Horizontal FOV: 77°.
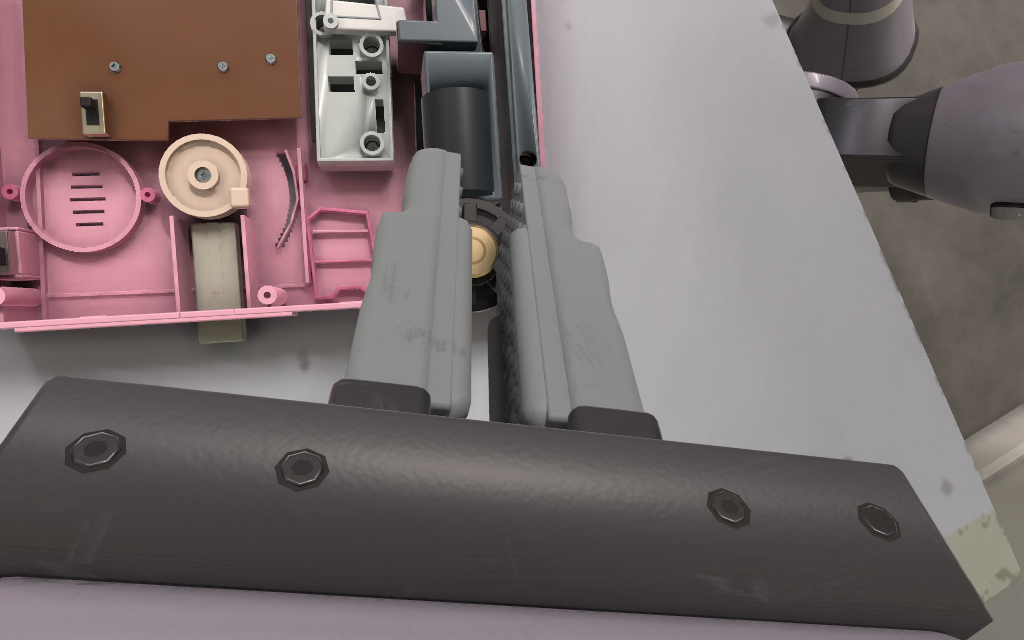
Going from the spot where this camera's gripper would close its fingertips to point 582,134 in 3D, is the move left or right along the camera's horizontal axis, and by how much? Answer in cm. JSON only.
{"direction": "right", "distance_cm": 3.2}

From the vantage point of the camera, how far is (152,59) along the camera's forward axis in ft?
0.619

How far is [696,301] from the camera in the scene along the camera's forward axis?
234mm

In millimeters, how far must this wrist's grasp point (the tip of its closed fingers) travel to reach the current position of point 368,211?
72

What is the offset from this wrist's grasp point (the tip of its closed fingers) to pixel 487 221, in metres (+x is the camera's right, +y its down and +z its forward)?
(0.001, 0.000, 0.014)

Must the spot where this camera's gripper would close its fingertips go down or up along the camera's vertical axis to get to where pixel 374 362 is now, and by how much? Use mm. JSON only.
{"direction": "down", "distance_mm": 31}

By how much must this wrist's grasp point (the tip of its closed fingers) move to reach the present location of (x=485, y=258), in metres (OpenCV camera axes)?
(0.001, 0.010, 0.005)

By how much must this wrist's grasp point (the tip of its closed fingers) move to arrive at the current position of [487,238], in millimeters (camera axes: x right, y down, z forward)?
(2, 6, 6)

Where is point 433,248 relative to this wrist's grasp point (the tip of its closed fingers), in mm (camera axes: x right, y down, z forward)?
(-6, 13, -42)

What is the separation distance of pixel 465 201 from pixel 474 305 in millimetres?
26

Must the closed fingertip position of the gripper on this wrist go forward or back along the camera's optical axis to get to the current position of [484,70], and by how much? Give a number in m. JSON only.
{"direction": "forward", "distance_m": 0.038}

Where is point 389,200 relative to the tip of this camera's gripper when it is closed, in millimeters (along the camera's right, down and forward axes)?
(-33, -14, 61)

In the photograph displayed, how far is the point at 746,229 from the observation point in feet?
0.777

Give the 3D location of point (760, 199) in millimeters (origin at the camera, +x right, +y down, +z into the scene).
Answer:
(92, -44, 237)

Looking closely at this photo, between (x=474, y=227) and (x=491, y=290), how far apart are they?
17 mm

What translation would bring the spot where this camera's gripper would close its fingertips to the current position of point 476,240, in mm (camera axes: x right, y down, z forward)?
(-1, 6, 5)

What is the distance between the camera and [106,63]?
18.7cm

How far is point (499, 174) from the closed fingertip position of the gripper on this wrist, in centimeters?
4.3

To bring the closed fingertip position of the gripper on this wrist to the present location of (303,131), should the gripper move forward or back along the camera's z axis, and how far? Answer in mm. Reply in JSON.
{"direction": "forward", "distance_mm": 55}
